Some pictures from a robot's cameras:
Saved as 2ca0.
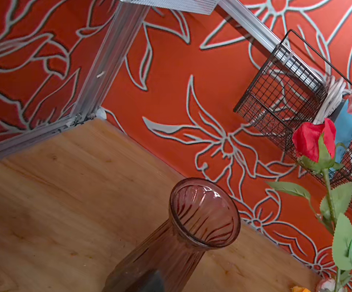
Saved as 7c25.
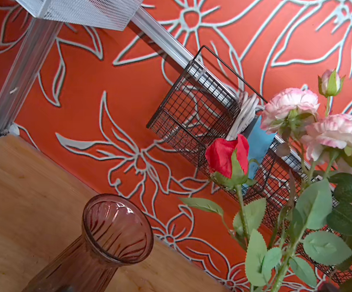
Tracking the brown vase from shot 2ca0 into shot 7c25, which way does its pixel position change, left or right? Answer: left
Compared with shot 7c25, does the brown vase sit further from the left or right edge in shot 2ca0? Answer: left
